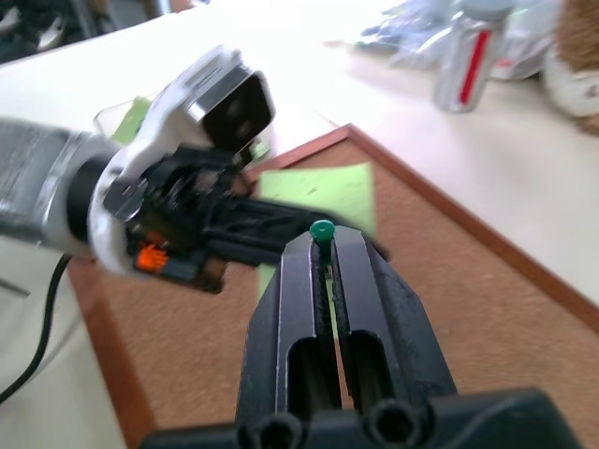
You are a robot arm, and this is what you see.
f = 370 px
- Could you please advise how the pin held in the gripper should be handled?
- Grip it gently, avoiding the sharp point.
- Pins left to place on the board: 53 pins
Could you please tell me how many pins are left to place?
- 53 pins
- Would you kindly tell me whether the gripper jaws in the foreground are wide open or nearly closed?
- The jaws are nearly closed.
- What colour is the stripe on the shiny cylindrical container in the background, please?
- Red.
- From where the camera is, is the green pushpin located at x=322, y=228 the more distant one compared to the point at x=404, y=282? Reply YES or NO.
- YES.
